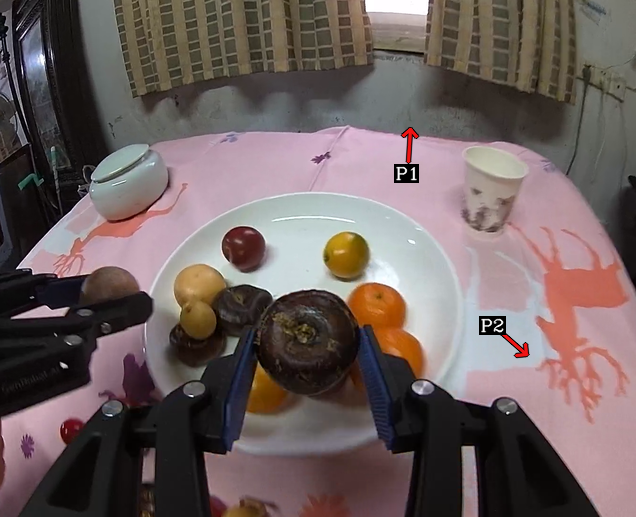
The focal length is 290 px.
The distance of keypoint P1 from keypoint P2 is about 0.850 metres.
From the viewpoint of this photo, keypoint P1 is 0.853 metres away.
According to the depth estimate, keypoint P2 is 0.177 metres from the camera.
